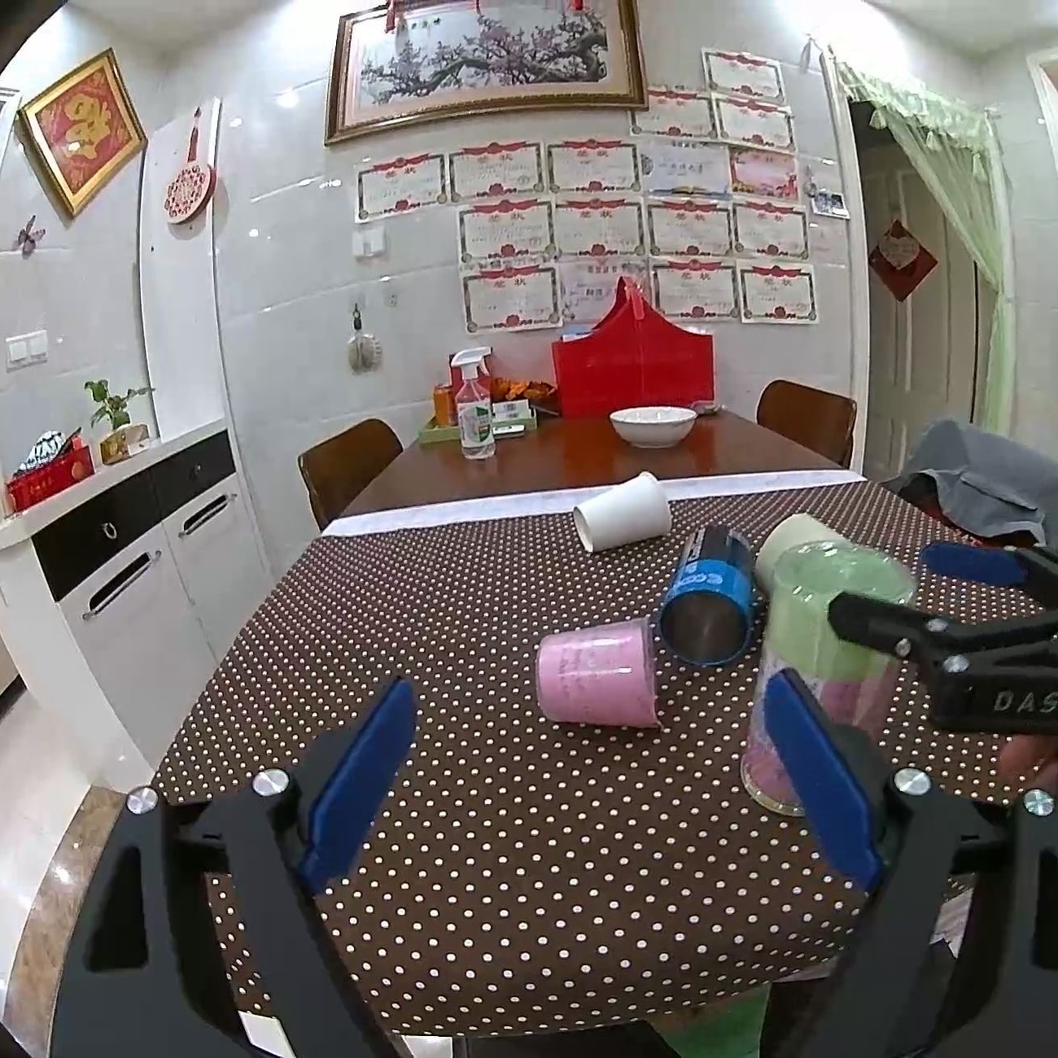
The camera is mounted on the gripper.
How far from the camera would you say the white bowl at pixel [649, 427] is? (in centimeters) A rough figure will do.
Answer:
Close to 91 centimeters.
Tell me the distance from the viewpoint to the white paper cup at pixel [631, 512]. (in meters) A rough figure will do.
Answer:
Around 0.52 meters.
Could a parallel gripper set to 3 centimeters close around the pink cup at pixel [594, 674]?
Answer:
no
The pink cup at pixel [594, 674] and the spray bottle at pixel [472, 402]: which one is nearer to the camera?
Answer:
Should be the pink cup.
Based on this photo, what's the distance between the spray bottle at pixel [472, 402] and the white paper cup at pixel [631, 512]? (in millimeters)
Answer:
About 554 millimeters apart.
